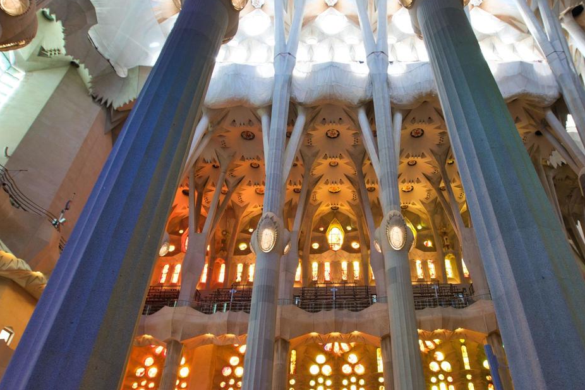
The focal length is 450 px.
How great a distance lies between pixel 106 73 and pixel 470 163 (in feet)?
52.2

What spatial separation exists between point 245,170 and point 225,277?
5.60m

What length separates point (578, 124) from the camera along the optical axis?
44.5 ft

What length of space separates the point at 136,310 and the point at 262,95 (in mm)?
14035

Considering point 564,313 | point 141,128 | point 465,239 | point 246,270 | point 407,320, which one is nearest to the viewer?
point 564,313

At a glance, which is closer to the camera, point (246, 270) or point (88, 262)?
point (88, 262)

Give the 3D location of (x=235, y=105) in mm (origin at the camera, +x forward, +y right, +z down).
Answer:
(17332, -2021, -3329)

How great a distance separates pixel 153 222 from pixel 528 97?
16.0 meters

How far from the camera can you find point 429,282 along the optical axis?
73.0 feet

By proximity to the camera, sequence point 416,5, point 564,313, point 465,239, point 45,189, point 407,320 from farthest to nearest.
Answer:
point 465,239 > point 45,189 > point 407,320 > point 416,5 > point 564,313

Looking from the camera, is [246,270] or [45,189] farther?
[246,270]

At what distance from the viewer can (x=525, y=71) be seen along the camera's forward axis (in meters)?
15.9

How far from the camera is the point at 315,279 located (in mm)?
23275

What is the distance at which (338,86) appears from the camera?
17.1 m

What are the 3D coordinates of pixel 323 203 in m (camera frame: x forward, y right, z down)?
(23.93, 1.72, 0.47)

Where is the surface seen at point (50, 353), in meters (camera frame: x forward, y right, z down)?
(3.23, -1.61, 1.08)

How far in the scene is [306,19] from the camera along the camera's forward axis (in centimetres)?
1993

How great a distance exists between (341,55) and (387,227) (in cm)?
1022

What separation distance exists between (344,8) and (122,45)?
8995 mm

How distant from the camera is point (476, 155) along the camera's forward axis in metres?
3.97

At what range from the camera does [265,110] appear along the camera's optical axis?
55.6 feet

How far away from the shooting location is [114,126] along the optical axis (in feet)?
58.1
